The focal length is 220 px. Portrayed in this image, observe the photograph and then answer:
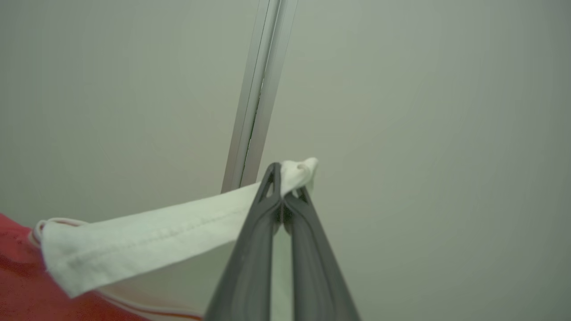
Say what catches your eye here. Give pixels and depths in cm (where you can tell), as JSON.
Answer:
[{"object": "white sleeve", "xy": [147, 240]}, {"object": "post", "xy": [259, 88], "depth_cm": 45.3}]

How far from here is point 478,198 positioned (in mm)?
421

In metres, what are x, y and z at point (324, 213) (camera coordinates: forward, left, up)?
(0.456, -0.085, -0.118)

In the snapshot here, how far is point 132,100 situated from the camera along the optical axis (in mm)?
473

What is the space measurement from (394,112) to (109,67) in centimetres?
61.7

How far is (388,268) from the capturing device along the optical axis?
0.455 m

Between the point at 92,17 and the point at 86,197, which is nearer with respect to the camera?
the point at 92,17

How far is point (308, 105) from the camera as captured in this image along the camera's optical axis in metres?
0.438

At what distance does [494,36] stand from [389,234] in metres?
0.430

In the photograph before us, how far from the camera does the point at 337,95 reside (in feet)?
1.408

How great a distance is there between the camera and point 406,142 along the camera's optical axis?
0.424 meters

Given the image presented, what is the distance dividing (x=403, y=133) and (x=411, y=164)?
0.211 feet

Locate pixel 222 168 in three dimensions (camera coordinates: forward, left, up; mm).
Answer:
(472, 133, -24)

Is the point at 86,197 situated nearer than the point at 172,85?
No

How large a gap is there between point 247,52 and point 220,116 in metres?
0.142

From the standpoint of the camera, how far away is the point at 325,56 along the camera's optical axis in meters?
0.424

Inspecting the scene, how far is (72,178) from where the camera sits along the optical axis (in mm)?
508

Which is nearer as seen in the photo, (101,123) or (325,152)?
(325,152)
